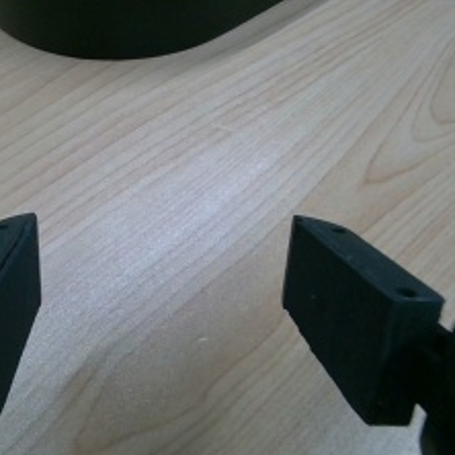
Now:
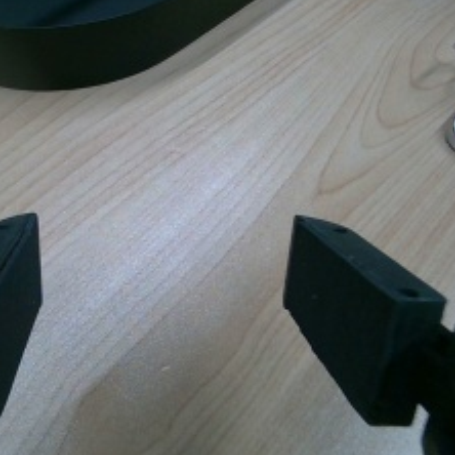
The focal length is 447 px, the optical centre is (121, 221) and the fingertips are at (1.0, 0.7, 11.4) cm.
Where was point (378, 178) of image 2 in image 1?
[428, 172]
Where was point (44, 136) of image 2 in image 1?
[89, 103]
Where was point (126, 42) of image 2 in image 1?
[178, 15]
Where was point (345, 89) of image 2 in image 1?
[399, 81]
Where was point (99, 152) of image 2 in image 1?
[144, 124]
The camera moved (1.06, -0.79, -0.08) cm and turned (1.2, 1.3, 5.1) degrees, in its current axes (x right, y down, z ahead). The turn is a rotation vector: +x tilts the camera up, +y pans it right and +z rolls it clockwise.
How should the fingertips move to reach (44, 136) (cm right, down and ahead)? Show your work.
Same point in image 1: (89, 103)
Lens distortion: small
Without the rotation = (89, 103) rotated by (-1.2, -1.3, -5.1) degrees = (69, 116)
Parallax in x = 69 - 44 = 25 px
Pixels from centre = 69 - 121 = -52 px
Depth = (focal length * move right - pixels from centre * move ahead) / parallax = (447 * 1.06 - (-52) * (-0.08)) / 25 = (473.82 - 4.16) / 25 = 469.66 / 25 = 18.8 cm
Right of the camera = (x - centre x) * depth / focal length = (44 - 121) * 18.8 / 447 = -3.2 cm
Down from the camera = (y - centre y) * depth / focal length = (136 - 221) * 18.8 / 447 = -3.6 cm
From the fingertips = (right, down, depth) - fingertips = (-3.2, -3.6, 18.8) - (1.0, 0.7, 11.4) = (-4.2, -4.3, 7.4) cm
Between the fingers? no
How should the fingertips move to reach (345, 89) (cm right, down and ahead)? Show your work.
Same point in image 1: (399, 81)
Lens distortion: small
Without the rotation = (399, 81) rotated by (-1.2, -1.3, -5.1) degrees = (371, 70)
Parallax in x = 371 - 345 = 26 px
Pixels from centre = 371 - 121 = 250 px
Depth = (focal length * move right - pixels from centre * move ahead) / parallax = (447 * 1.06 - 250 * (-0.08)) / 26 = (473.82 - (-20)) / 26 = 493.82 / 26 = 19.0 cm
Right of the camera = (x - centre x) * depth / focal length = (345 - 121) * 19.0 / 447 = 9.5 cm
Down from the camera = (y - centre y) * depth / focal length = (89 - 221) * 19.0 / 447 = -5.6 cm
From the fingertips = (right, down, depth) - fingertips = (9.5, -5.6, 19.0) - (1.0, 0.7, 11.4) = (8.5, -6.3, 7.6) cm
Between the fingers? no
